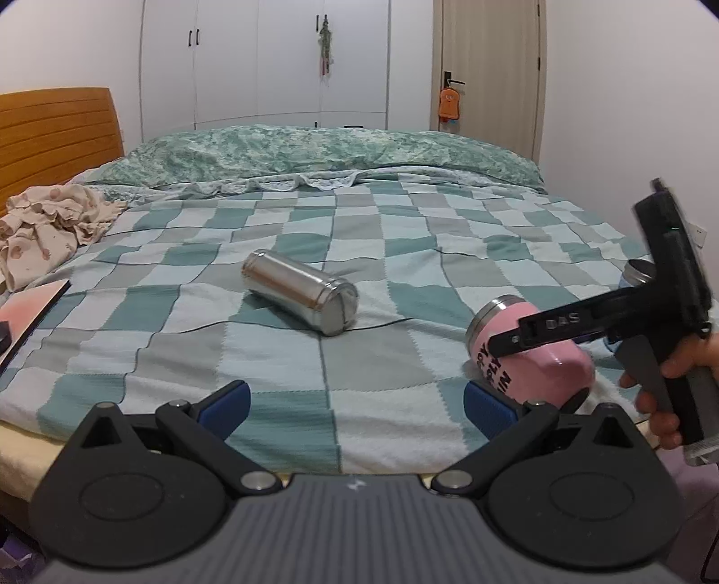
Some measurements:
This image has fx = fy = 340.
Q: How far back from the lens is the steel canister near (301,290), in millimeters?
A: 363 mm
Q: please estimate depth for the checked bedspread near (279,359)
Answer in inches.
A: 12.8 in
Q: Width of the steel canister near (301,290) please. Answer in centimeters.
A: 5.7 cm
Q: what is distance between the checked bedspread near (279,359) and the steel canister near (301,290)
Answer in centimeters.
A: 8.1 cm
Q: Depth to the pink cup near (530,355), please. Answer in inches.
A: 8.7 in
